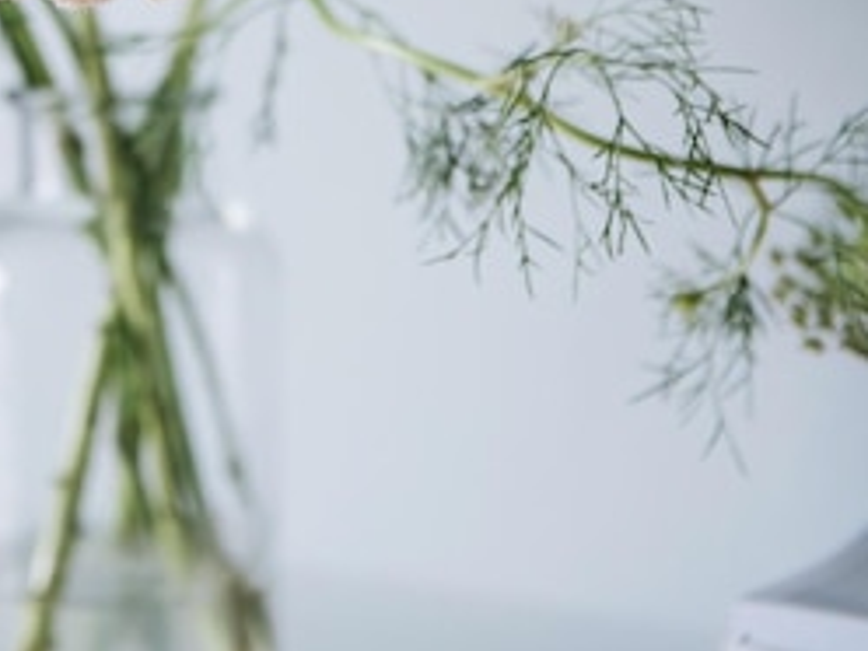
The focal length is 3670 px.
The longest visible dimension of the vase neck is 55mm.
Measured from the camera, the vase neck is 1101mm away.
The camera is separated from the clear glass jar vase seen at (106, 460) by 1103mm.
